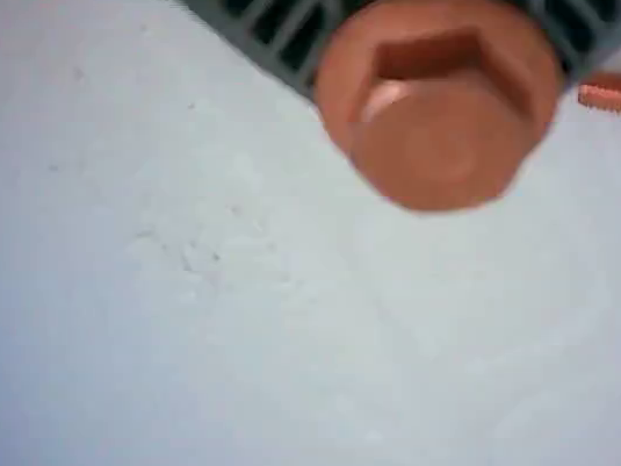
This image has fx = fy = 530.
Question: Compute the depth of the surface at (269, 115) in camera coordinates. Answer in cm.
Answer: 24.1

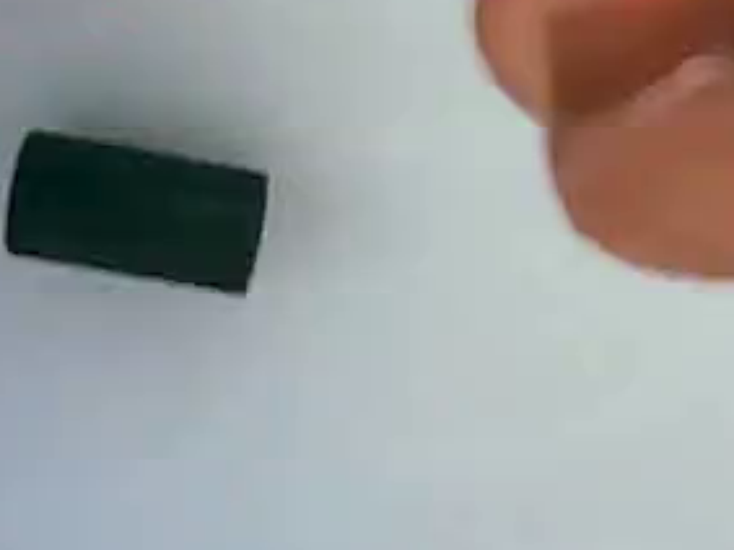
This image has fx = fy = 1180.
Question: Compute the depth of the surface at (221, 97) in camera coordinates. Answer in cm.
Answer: 36.9

